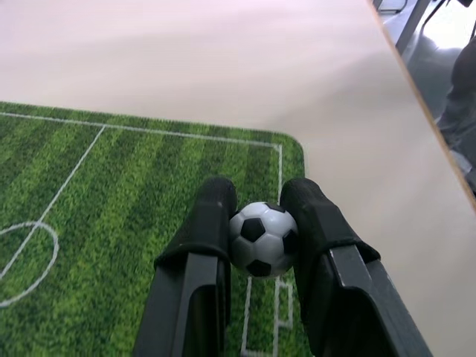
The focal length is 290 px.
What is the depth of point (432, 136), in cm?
19.8
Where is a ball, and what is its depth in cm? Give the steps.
Pixel: (263, 230)
Opposite edges: (264, 202), (264, 277)
Span in pixels = 277 - 202 = 75 px
True span ≈ 2.1 cm
Depth = focal length · true span / span in pixels = 290 · 2.1 / 75 = 8.1 cm
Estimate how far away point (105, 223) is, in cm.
14.8
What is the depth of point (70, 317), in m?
0.119
